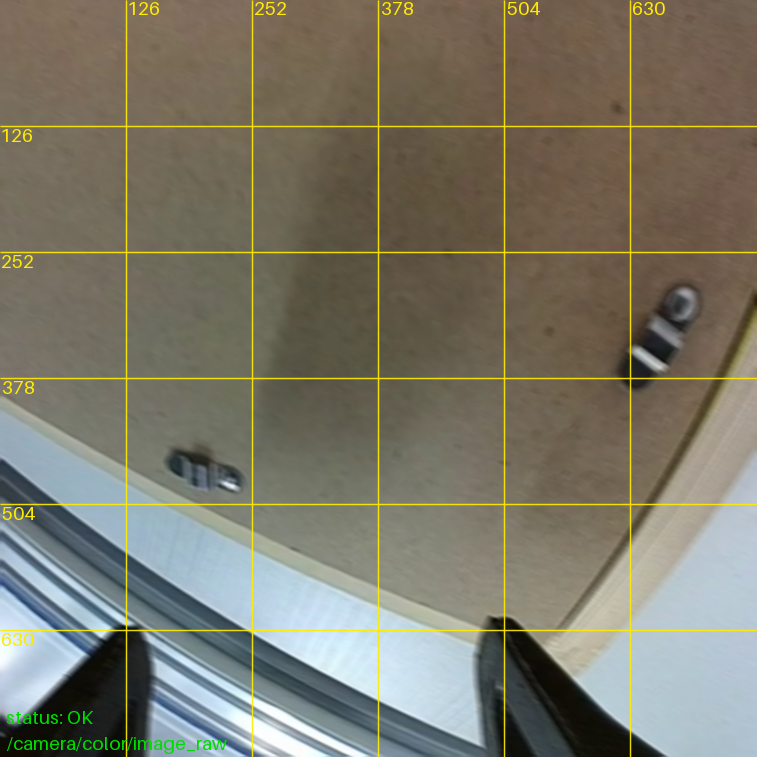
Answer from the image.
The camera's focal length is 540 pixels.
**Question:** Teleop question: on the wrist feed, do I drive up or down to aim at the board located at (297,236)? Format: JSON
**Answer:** {"estimate": "up"}

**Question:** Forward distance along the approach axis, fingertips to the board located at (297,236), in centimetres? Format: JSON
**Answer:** {"estimate_cm": 5.4}

